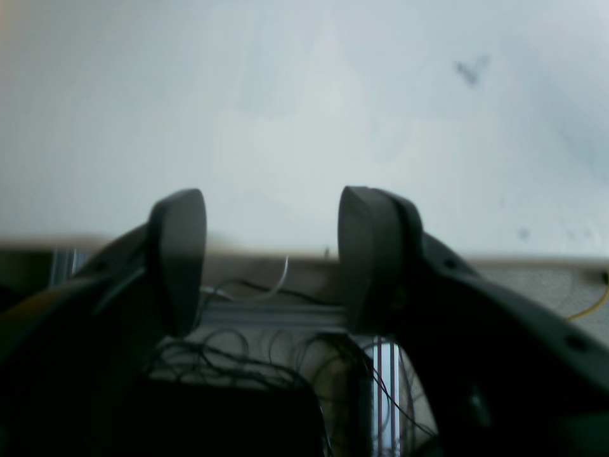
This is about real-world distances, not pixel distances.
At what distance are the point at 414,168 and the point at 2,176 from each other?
214 millimetres

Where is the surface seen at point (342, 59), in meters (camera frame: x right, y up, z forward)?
(0.019, 0.088, 0.181)

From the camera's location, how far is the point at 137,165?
0.566 ft

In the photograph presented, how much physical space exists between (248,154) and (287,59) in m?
0.055

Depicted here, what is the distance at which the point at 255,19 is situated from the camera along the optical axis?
18.5 cm

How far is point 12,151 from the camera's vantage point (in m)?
0.173

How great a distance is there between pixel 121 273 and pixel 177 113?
12.6 centimetres

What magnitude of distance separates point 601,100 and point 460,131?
0.238 ft

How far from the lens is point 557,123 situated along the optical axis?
0.575ft

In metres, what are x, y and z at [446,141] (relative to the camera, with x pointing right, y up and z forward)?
(0.069, 0.043, 0.174)

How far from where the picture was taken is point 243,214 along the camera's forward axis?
0.169m

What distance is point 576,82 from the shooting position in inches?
7.11

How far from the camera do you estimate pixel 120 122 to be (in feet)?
0.580

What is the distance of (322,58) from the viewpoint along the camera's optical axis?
0.181 meters

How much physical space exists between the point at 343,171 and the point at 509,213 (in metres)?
0.080

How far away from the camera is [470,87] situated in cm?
17.8

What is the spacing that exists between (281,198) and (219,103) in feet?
0.199

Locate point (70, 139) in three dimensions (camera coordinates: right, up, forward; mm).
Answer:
(-124, 47, 174)
